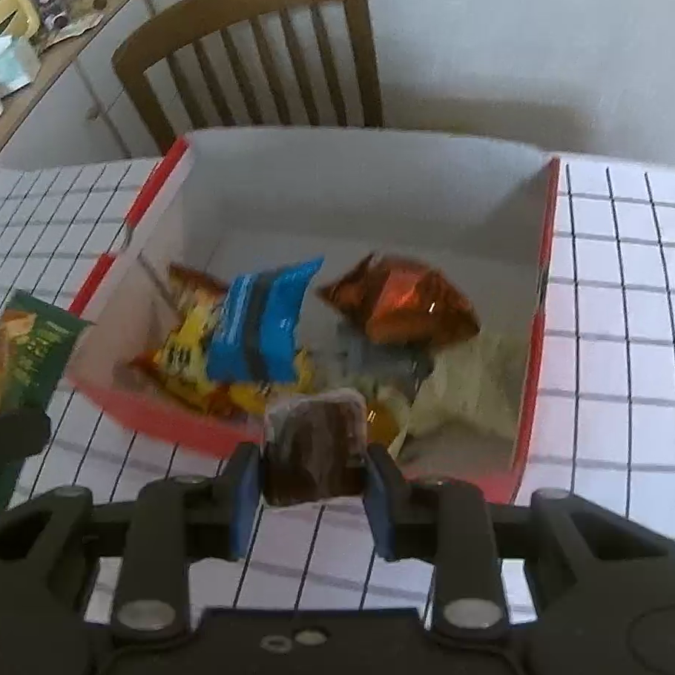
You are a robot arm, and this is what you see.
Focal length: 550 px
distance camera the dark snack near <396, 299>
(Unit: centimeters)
30.3 cm
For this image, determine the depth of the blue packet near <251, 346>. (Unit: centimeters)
31.5 cm
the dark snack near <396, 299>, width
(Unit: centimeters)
7.6 cm
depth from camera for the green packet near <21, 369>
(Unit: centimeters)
18.7 cm
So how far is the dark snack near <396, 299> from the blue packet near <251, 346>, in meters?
0.086 m
